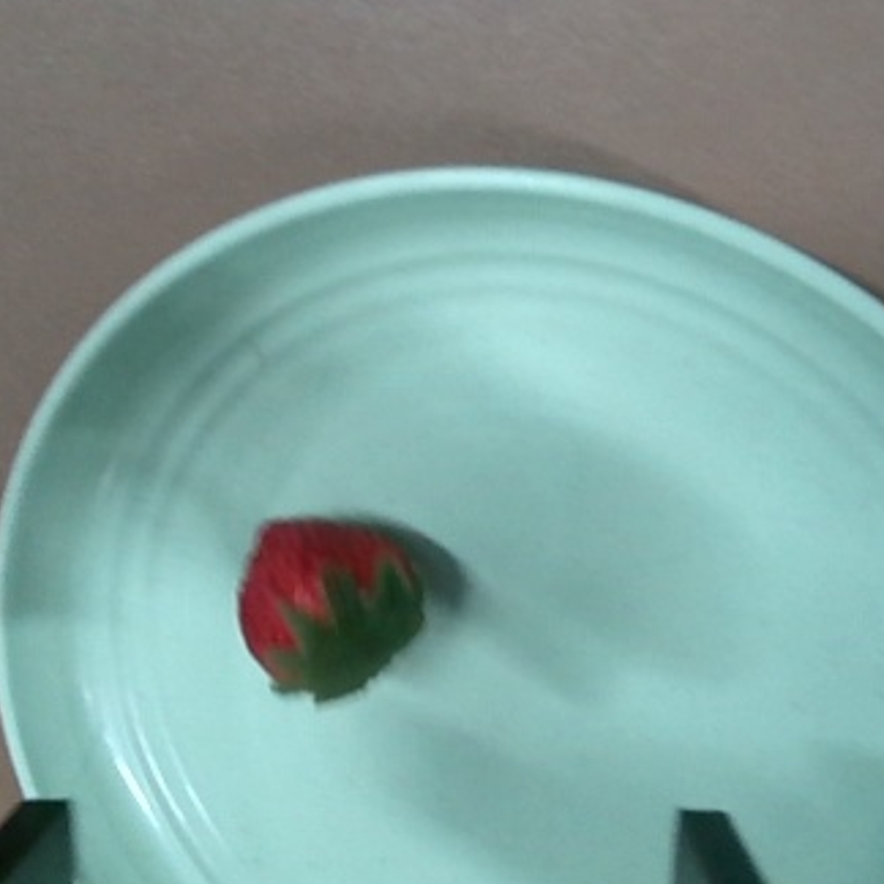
On the horizontal axis of the image, the gripper is positioned relative to the plate at x=781, y=590 on the left.
Compared with the red strawberry at x=334, y=585, the plate at x=781, y=590 sits to the right in the photo.
